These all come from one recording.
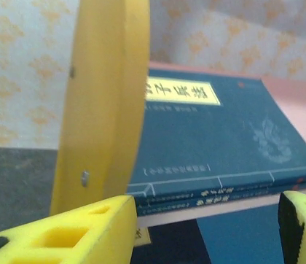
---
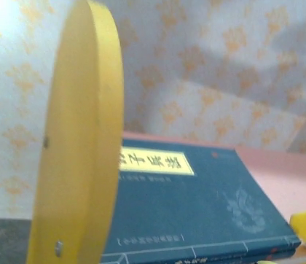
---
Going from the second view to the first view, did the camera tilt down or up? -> down
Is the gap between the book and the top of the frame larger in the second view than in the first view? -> yes
